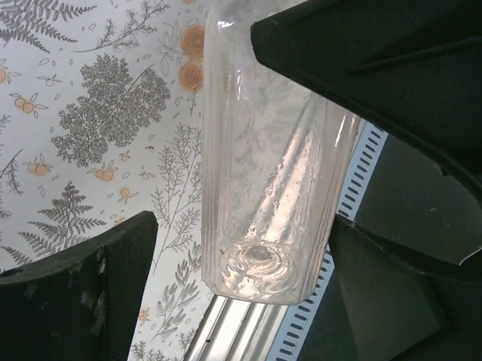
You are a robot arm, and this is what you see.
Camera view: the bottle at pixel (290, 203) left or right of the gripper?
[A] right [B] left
A
